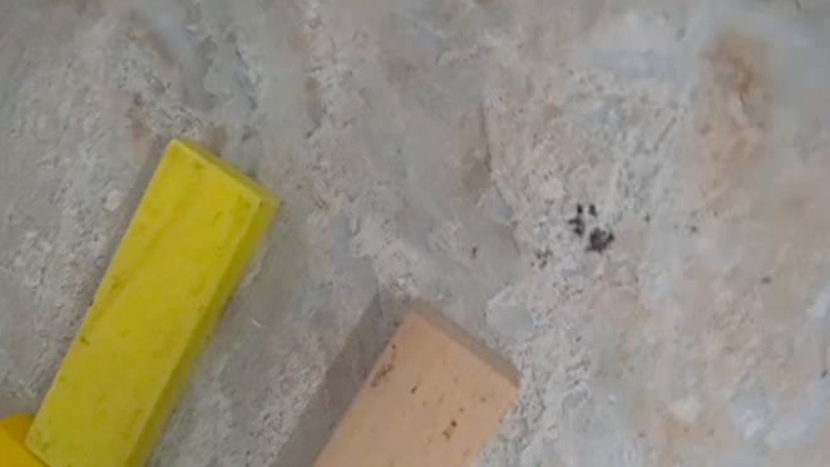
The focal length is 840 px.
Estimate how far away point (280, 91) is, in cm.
20.9
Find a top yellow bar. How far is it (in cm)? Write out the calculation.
Pixel: (201, 221)
Edge pixels: (94, 299), (198, 354)
Span in pixels = sqrt((198 - 94)^2 + (354 - 299)^2) = 118 px
Actual span: about 3.0 cm
Distance from the camera = focal length * actual span / span in pixels = 840 * 3.0 / 118 = 21.4 cm
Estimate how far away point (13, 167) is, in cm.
23.4
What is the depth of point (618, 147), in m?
0.187
